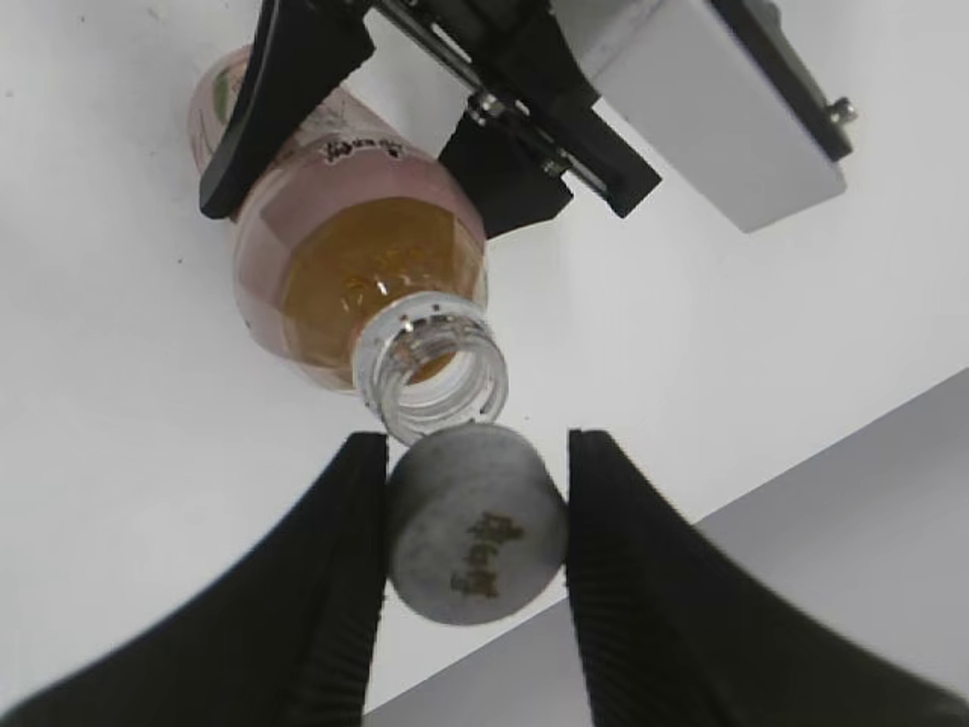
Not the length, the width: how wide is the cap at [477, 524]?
2.7 centimetres

